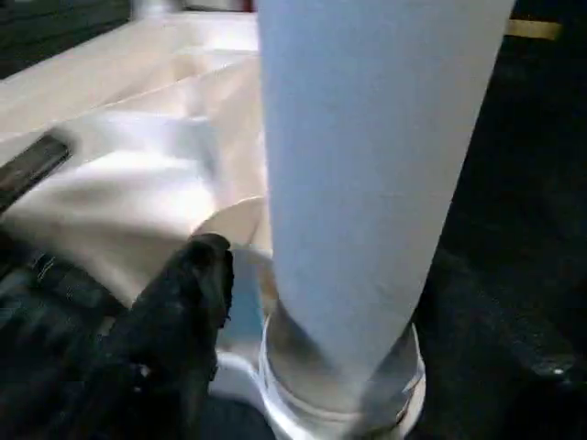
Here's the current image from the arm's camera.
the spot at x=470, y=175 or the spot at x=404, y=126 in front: The spot at x=404, y=126
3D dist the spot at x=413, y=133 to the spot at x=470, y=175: 26.2 centimeters
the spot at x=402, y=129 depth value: 5.5 centimeters
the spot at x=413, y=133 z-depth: 5.6 centimeters
